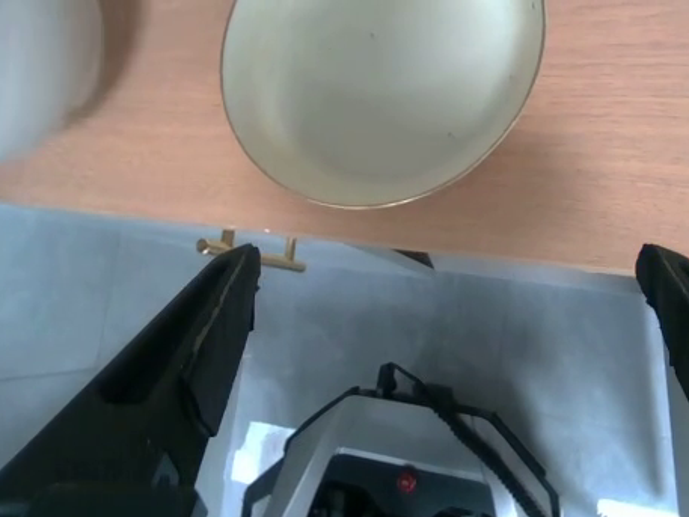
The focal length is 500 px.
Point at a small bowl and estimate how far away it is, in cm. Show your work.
Location: (383, 91)
Endpoints: (223, 104), (523, 104)
Size in the image = 523 − 223 = 300 px
Physical size ≈ 13.8 cm
Depth = focal length × physical size ÷ size in the image = 500 × 13.8 ÷ 300 = 23.0 cm
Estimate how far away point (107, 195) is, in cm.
25.8
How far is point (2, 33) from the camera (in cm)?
22.1
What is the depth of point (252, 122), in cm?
23.8
